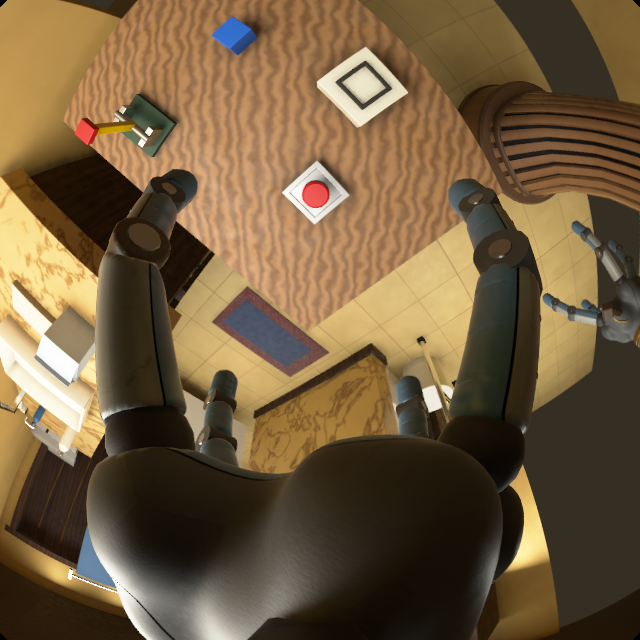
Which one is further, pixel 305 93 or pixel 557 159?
pixel 557 159

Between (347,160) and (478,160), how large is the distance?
28.0cm

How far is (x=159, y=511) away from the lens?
3.1 cm

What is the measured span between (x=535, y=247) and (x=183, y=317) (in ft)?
7.93

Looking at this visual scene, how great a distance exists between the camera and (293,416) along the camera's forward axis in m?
1.95

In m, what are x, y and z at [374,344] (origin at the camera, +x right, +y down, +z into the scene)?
(0.376, 0.169, 1.833)

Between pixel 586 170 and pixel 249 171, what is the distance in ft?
3.65

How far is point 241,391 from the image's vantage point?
2.19m

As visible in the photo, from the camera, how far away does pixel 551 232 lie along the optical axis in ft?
4.08

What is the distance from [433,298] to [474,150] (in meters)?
1.26

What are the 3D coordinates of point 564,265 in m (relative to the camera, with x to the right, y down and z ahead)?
(1.794, -0.400, 1.377)

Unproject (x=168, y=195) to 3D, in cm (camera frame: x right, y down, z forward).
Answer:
(-6.5, -5.3, 9.5)

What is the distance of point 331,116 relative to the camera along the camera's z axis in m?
0.40

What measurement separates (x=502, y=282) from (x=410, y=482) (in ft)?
0.21

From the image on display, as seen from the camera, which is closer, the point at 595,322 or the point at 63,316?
the point at 595,322

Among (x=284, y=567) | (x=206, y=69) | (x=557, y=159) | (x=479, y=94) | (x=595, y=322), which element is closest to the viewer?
(x=284, y=567)

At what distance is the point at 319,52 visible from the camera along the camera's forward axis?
1.029ft

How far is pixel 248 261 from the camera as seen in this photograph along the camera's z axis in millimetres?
586

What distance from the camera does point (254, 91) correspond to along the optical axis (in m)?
0.36

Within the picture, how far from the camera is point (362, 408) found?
60.37 inches

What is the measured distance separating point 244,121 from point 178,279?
1.661 ft

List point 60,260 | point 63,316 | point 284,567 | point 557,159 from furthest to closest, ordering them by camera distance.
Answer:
point 557,159, point 63,316, point 60,260, point 284,567

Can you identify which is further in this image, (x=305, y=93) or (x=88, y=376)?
(x=88, y=376)
